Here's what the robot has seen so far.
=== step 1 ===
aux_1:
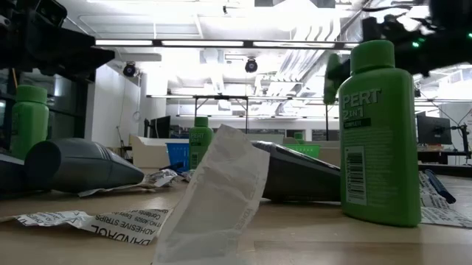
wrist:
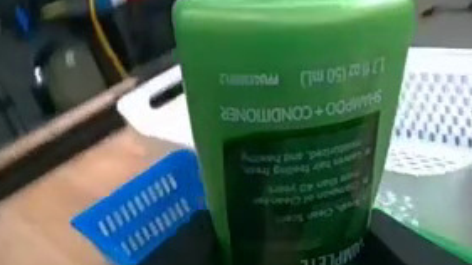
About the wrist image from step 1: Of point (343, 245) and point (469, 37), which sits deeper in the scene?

Point (469, 37)

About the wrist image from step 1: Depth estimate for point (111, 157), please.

Roughly 66.5 cm

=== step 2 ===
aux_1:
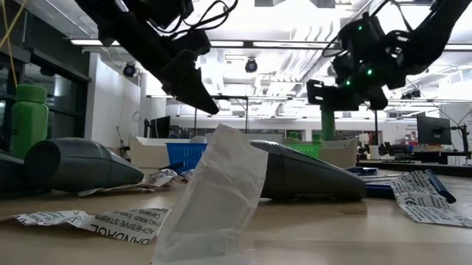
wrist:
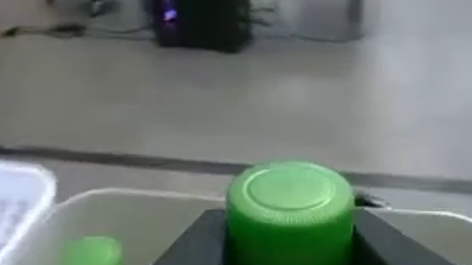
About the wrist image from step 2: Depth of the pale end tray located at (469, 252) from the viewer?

Roughly 22.0 cm

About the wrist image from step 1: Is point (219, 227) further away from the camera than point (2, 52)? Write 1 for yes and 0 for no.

0

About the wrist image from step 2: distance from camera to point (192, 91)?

Roughly 236.8 cm

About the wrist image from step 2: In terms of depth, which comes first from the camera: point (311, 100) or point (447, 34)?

Point (311, 100)

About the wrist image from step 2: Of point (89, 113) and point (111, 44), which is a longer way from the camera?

Point (111, 44)

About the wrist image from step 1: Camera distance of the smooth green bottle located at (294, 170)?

Roughly 8.5 cm

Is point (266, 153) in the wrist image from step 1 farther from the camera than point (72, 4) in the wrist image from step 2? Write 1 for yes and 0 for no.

0

